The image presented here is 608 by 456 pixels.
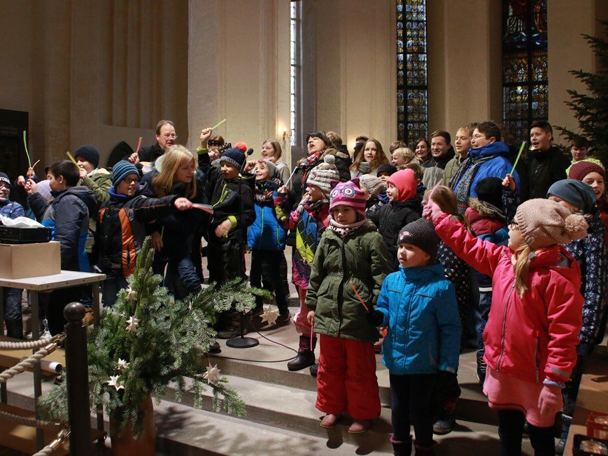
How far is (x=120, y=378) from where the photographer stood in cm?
324

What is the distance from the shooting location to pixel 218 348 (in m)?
4.83

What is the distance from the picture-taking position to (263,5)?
37.8 ft

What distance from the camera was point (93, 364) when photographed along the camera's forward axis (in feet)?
10.7

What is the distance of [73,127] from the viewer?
44.1 ft

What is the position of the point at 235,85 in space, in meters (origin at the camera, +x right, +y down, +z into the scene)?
(-1.32, -2.77, 11.17)

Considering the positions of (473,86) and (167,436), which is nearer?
(167,436)

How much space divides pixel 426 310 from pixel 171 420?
212 centimetres

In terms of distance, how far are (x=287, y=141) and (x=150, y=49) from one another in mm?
5969

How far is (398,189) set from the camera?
444cm

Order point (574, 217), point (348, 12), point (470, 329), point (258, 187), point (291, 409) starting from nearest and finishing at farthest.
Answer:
point (574, 217), point (291, 409), point (470, 329), point (258, 187), point (348, 12)

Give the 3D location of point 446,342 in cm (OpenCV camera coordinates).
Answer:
(77, 62, 312)

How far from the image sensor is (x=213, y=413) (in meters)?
4.25

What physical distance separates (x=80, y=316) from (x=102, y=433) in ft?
4.56

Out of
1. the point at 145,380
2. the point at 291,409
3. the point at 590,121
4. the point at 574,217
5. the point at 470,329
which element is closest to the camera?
the point at 574,217

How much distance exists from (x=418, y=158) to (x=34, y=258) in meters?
5.18

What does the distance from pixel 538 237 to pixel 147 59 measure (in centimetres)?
1449

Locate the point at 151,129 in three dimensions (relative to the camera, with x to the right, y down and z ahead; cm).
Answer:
(-411, -264, 1552)

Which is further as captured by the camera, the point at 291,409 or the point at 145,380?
the point at 291,409

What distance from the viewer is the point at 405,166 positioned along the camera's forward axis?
550cm

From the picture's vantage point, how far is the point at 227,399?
11.1 ft

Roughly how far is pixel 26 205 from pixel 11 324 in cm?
484

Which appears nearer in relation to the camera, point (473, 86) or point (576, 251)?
point (576, 251)
